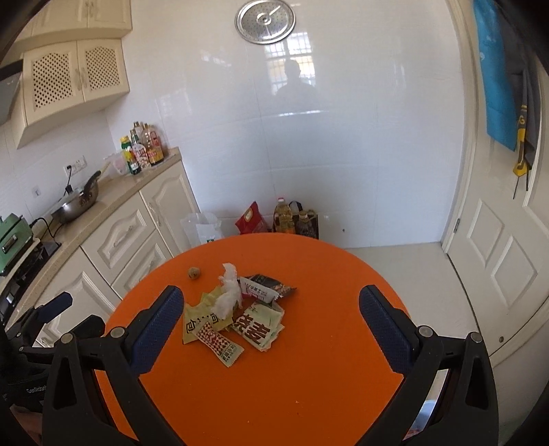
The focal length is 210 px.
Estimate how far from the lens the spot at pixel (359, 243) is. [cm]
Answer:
133.1
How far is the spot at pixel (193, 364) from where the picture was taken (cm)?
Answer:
25.3
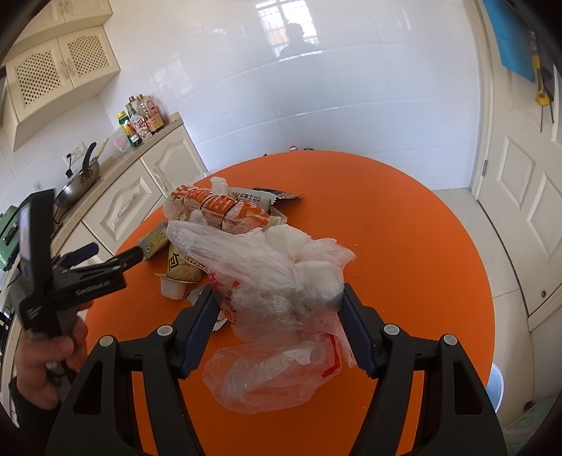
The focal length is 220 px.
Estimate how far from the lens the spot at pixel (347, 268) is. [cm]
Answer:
18.6
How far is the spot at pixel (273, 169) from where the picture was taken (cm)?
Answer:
36.7
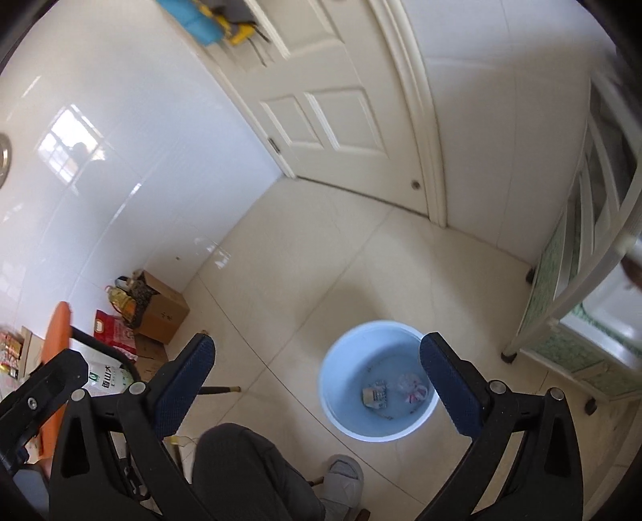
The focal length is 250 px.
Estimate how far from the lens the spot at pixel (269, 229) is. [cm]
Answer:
123.8
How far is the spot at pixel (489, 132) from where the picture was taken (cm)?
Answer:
39.7
